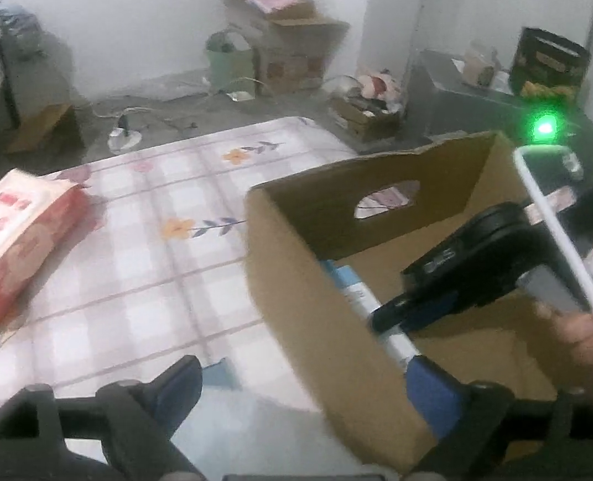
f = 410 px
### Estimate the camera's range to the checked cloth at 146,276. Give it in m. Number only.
0.36

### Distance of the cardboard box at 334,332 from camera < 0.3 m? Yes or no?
yes

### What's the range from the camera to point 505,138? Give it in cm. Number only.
37

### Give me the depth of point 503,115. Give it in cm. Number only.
93

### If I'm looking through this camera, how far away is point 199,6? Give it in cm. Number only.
156

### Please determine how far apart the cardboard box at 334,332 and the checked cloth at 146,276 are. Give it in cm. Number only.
21

